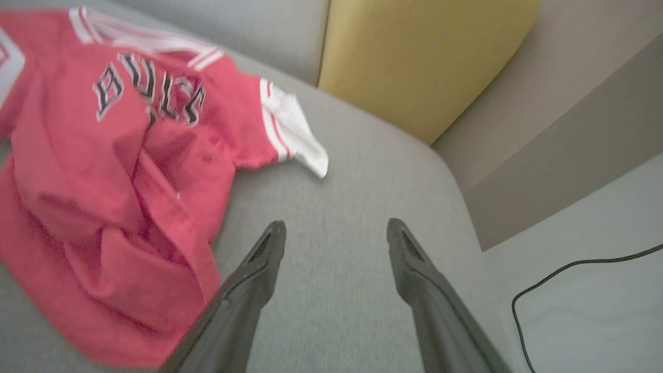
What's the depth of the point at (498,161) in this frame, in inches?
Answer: 19.0 in
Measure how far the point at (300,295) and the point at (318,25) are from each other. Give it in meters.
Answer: 0.760 m
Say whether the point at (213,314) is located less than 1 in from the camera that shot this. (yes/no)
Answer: No
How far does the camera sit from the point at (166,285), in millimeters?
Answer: 160 mm
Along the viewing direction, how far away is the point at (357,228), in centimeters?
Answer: 28.2 cm
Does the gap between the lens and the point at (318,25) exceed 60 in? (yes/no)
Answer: No
